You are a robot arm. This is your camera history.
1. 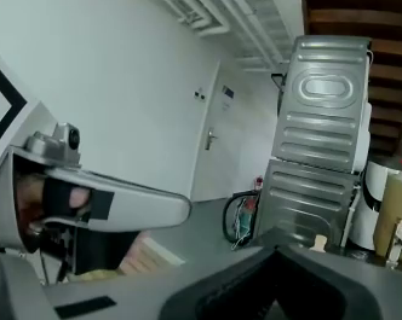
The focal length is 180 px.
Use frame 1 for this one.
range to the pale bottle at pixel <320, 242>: 0.39 meters
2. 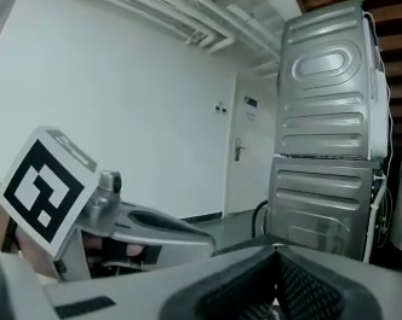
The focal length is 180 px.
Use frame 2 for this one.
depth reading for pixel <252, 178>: 2.81 meters
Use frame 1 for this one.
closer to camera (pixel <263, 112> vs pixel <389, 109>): Pixel <389, 109>
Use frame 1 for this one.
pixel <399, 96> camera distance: 1.09 meters
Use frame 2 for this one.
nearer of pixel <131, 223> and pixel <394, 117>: Pixel <131, 223>
